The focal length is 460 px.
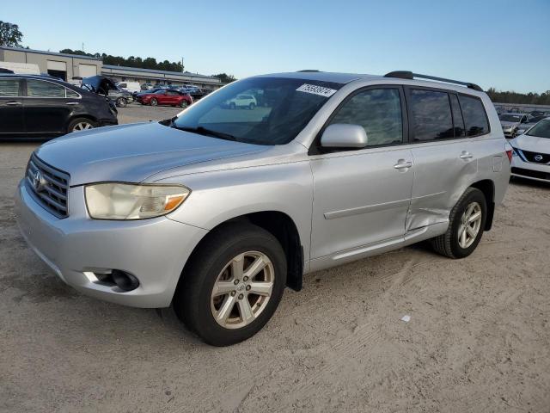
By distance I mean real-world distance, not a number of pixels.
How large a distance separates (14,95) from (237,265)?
28.5ft

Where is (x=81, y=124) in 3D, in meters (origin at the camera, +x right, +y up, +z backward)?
(-4.23, 1.79, -9.94)

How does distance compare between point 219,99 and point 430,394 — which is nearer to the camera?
point 430,394

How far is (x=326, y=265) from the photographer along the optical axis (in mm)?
3295

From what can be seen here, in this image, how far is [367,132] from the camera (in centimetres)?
346

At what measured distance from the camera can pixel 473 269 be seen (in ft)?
14.6

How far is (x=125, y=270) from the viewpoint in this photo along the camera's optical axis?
7.96 feet

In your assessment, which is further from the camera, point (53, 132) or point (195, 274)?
point (53, 132)

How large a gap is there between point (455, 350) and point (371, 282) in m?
1.09

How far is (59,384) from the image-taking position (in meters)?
2.43

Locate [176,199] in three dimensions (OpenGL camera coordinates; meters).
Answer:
(-0.53, 0.04, -2.46)

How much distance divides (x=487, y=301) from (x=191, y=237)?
2.63 m

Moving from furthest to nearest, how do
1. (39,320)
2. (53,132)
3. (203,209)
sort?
(53,132) > (39,320) > (203,209)

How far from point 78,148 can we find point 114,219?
0.82 meters

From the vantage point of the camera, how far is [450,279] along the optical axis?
419 cm

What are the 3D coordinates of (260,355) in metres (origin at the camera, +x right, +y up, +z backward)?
(-0.09, -0.93, -2.83)

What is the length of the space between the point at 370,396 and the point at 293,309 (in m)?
1.03

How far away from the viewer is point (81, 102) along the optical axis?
9.90 meters

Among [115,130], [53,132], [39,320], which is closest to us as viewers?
[39,320]

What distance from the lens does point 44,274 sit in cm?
364

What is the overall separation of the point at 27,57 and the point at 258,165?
7114 centimetres

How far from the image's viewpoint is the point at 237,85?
4.13 meters
